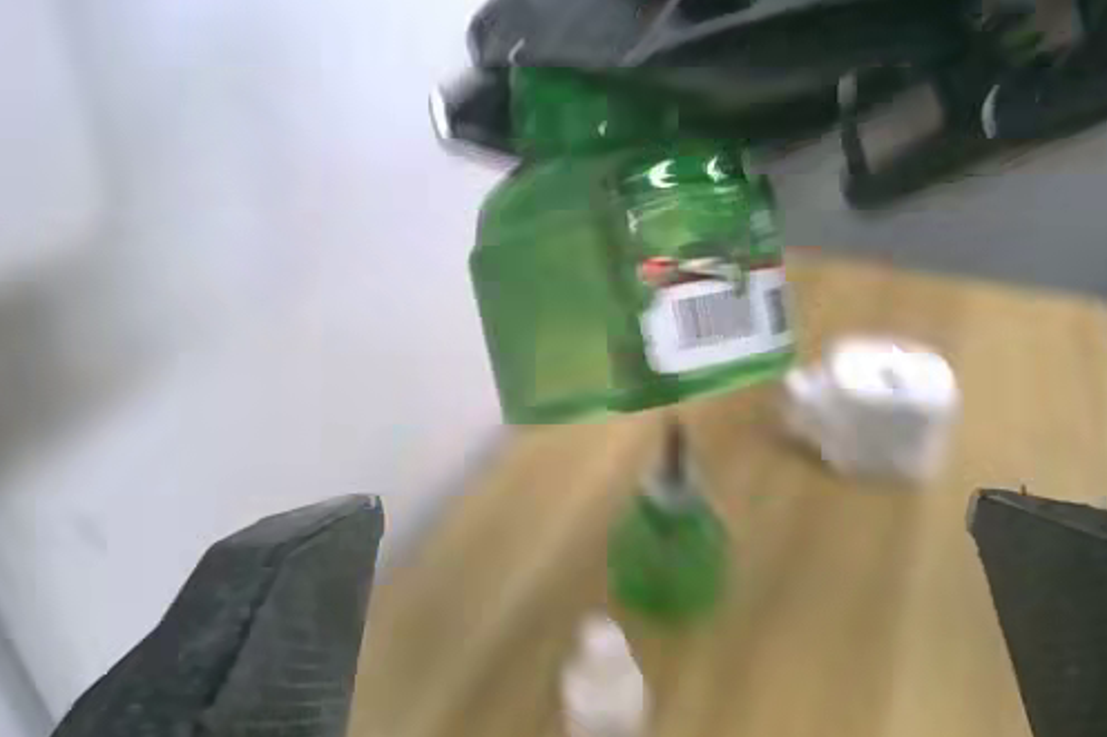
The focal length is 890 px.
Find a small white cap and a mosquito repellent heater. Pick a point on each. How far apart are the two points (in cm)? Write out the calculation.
Small white cap: at (603, 691), depth ≈ 28.6 cm
Mosquito repellent heater: at (873, 403), depth ≈ 37.7 cm
Gap in the image plane ≈ 15.2 cm
Depth gap = 37.7 - 28.6 = 9.1 cm
Distance = √(gap in the image plane² + depth gap²) = √(15.2² + 9.1²) = 17.7 cm
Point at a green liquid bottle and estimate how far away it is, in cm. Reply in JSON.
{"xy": [630, 293], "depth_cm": 10.2}
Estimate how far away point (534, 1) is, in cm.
10.4
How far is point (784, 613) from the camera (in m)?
0.32
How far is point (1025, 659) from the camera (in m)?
0.09
